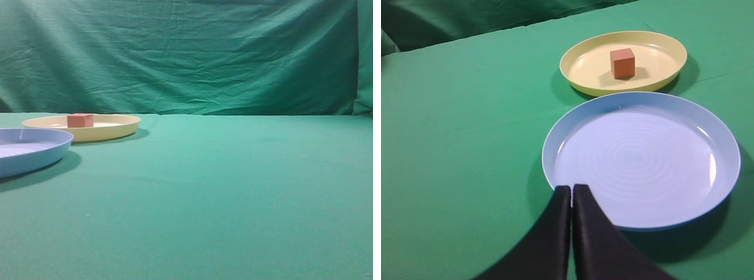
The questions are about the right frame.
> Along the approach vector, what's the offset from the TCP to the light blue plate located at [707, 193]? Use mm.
131 mm
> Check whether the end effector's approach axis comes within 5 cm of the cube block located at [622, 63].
no
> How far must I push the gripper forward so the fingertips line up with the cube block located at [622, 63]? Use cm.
34.5 cm
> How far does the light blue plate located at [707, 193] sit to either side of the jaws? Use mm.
128 mm right
